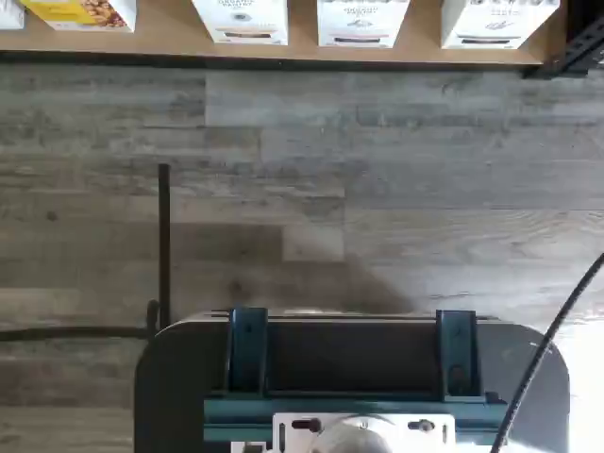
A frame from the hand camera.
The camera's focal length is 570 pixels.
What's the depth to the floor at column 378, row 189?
Around 99.4 cm.
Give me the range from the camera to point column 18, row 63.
Around 100.8 cm.
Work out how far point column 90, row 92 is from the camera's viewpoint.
Around 100.7 cm.
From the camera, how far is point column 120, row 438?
Around 101.0 cm.
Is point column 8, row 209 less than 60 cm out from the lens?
No.
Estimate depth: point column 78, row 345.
Around 101.2 cm.
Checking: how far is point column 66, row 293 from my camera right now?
Around 101.2 cm.
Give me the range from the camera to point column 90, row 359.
Around 101.1 cm.
